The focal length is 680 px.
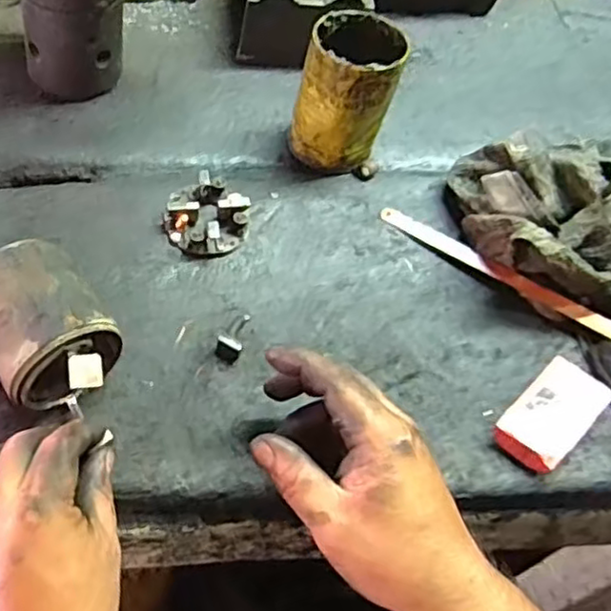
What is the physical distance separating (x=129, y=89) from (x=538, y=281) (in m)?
0.395

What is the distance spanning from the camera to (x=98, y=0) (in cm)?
52.0

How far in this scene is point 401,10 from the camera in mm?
767

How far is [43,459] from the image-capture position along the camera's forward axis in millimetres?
356

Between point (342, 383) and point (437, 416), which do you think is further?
point (437, 416)

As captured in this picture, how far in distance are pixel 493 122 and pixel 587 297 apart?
218 mm

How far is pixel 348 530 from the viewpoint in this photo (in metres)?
0.372

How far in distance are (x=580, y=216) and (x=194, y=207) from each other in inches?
11.24

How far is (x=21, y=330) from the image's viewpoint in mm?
388

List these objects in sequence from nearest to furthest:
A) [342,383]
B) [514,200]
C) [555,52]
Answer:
[342,383] < [514,200] < [555,52]

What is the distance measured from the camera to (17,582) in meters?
0.329

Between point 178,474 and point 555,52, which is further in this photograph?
point 555,52

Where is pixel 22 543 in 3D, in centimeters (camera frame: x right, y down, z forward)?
(-14.4, 11.9, 33.0)

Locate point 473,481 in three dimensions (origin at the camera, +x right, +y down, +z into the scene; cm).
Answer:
(10.1, 11.0, 47.5)

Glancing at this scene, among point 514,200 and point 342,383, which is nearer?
point 342,383

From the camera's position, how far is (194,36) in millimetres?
676

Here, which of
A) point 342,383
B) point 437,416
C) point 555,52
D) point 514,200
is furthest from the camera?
point 555,52

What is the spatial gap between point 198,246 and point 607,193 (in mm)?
307

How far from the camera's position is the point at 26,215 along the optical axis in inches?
20.49

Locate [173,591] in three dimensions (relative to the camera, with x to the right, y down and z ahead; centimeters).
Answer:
(-20.7, 42.3, 103.3)

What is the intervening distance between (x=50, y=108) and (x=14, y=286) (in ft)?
0.851

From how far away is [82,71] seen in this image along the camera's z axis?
1.863 feet

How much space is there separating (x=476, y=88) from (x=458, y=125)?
0.071 meters
